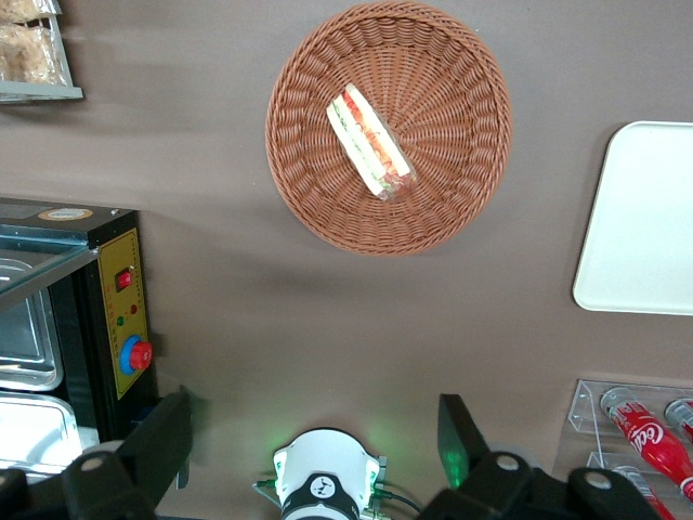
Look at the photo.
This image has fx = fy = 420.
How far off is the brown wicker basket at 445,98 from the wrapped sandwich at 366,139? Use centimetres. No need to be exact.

~13 centimetres.

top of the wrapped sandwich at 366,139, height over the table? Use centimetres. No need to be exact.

~13 centimetres.

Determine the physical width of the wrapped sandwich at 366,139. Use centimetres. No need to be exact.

~5 centimetres.

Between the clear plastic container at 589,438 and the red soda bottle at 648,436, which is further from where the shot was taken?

The clear plastic container.

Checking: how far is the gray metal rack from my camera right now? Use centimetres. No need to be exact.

~52 centimetres.

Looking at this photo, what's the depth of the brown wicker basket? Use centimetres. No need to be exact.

~52 centimetres.

